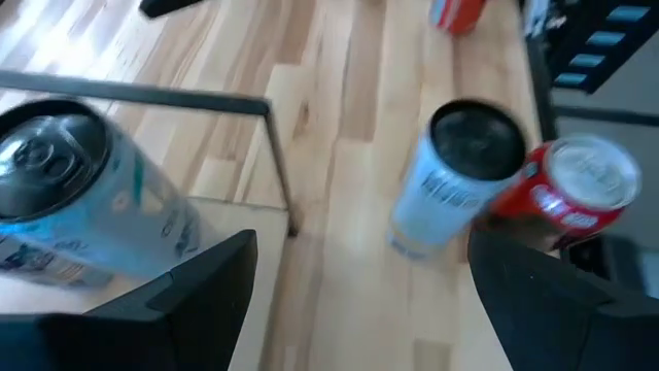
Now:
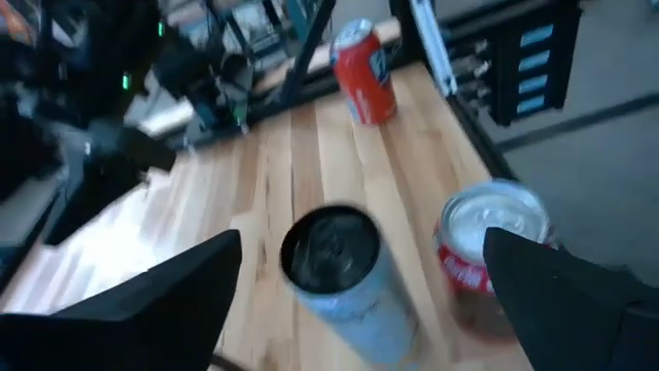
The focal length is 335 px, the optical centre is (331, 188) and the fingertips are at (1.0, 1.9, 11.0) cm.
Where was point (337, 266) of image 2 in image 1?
[473, 157]
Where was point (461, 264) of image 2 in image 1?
[553, 195]
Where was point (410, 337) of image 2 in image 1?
[450, 237]
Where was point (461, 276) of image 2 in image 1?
[546, 204]
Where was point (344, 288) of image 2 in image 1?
[470, 176]
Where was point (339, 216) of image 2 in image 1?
[498, 122]
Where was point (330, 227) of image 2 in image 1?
[485, 124]
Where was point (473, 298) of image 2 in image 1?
[530, 222]
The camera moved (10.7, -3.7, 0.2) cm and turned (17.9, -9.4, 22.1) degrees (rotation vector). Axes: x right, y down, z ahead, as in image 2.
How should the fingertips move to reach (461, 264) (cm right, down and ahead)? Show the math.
Same point in image 1: (553, 195)
Lens distortion: small
With the camera's turn undone = (553, 195) rotated by (-17.9, 9.4, -22.1) degrees = (651, 198)
Parallax in x = 651 - 461 = 190 px
Pixels from centre = 651 - 331 = 320 px
Depth = (focal length * move right - pixels from centre * move ahead) / parallax = (335 * 10.7 - 320 * 0.2) / 190 = (3584.5 - 64) / 190 = 3520.5 / 190 = 18.5 cm
Right of the camera = (x - centre x) * depth / focal length = (461 - 331) * 18.5 / 335 = 7.2 cm
Down from the camera = (y - centre y) * depth / focal length = (264 - 188) * 18.5 / 335 = 4.2 cm
From the fingertips = (right, down, depth) - fingertips = (7.2, 4.2, 18.5) - (1.0, 1.9, 11.0) = (6.2, 2.3, 7.5) cm
Between the fingers? no
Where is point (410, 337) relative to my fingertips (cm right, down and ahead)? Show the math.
Same point in image 1: (450, 237)
Lens distortion: small
With the camera's turn undone = (450, 237) rotated by (-17.9, 9.4, -22.1) degrees = (562, 288)
Parallax in x = 562 - 410 = 152 px
Pixels from centre = 562 - 331 = 231 px
Depth = (focal length * move right - pixels from centre * move ahead) / parallax = (335 * 10.7 - 231 * 0.2) / 152 = (3584.5 - 46.2) / 152 = 3538.3 / 152 = 23.3 cm
Right of the camera = (x - centre x) * depth / focal length = (410 - 331) * 23.3 / 335 = 5.5 cm
Down from the camera = (y - centre y) * depth / focal length = (337 - 188) * 23.3 / 335 = 10.4 cm
From the fingertips = (right, down, depth) - fingertips = (5.5, 10.4, 23.3) - (1.0, 1.9, 11.0) = (4.5, 8.5, 12.3) cm
Between the fingers? no
